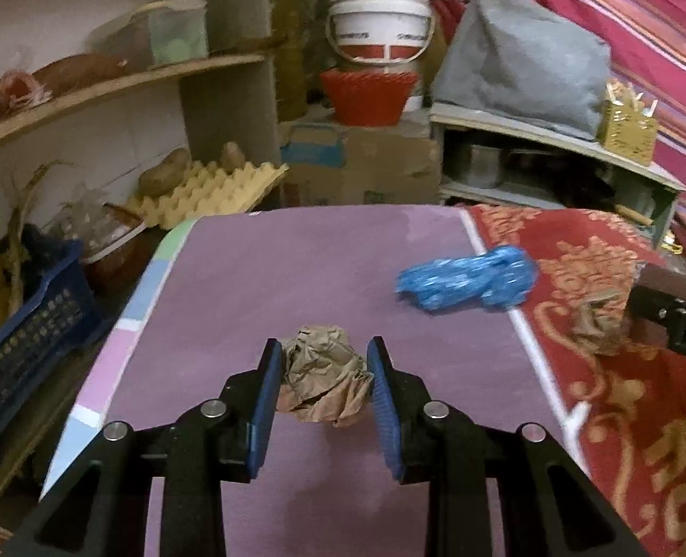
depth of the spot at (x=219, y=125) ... 68.8cm
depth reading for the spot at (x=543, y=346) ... 23.6cm
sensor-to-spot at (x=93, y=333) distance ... 33.5cm
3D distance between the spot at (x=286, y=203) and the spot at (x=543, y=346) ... 67.8cm
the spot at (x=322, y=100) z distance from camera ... 95.1cm
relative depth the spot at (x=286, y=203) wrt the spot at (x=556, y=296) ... 50.9cm
